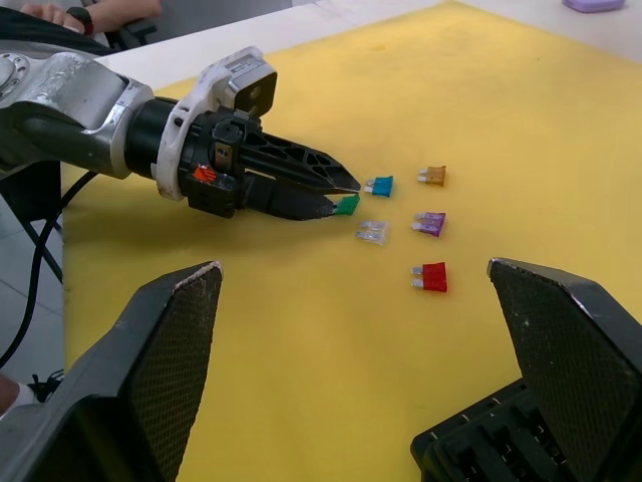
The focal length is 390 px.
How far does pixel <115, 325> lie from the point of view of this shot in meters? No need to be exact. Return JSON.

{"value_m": 0.07}

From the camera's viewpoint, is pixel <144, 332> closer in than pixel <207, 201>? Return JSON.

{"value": true}

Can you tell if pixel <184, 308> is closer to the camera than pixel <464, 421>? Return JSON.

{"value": true}

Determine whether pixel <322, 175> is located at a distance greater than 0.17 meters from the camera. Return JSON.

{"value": true}

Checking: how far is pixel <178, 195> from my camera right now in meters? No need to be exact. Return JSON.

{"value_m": 0.24}

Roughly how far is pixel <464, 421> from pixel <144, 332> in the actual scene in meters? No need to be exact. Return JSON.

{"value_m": 0.14}

